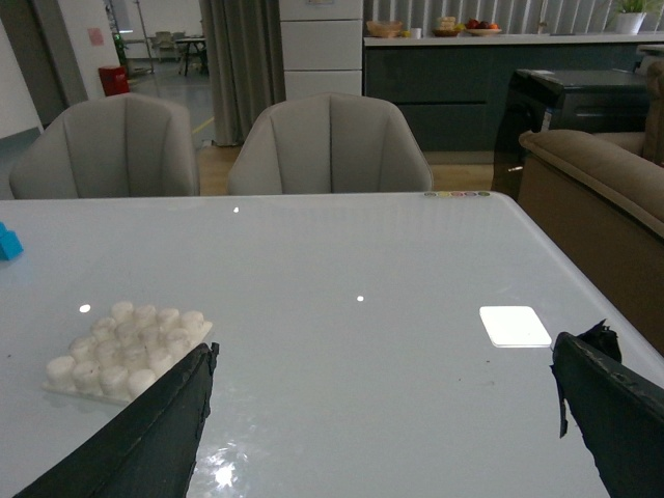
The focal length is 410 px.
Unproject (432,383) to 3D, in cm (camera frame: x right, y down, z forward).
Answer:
(10.4, 13.5, 43.1)

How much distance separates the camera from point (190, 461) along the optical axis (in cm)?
8.7

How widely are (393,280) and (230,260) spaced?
260mm

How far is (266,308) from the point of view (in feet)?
1.797

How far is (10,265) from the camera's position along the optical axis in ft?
2.153

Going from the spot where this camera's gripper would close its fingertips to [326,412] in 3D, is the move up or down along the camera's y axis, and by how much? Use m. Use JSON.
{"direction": "down", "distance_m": 0.132}

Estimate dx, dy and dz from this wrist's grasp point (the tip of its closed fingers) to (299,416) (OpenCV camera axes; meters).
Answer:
(-0.040, 0.134, 0.296)

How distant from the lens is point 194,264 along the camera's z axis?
65.3 centimetres

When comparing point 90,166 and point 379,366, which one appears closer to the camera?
point 379,366

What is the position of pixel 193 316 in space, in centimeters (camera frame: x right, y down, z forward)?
(-16.2, 7.3, 48.0)

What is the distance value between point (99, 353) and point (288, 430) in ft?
0.711

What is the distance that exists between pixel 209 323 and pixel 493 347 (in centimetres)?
33.7

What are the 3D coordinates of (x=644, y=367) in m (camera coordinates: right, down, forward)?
(0.336, 0.122, 0.440)

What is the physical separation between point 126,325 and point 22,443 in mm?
141

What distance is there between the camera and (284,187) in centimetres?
102.4

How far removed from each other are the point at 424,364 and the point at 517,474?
0.455 feet

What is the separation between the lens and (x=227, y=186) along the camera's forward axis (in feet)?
3.151

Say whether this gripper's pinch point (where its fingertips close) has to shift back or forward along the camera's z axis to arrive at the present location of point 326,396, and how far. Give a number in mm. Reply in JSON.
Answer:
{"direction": "forward", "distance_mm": 317}

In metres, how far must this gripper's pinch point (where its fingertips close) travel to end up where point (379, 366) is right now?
0.369

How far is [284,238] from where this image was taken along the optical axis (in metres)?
0.725

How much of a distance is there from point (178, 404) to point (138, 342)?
412 mm

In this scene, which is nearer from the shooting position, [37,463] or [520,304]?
[37,463]

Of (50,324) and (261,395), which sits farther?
(50,324)

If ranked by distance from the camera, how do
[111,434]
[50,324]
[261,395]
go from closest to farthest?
[111,434] < [261,395] < [50,324]

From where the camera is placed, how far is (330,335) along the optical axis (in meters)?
0.498

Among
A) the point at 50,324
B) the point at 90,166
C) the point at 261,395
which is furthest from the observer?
the point at 90,166

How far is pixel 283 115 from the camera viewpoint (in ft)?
3.291
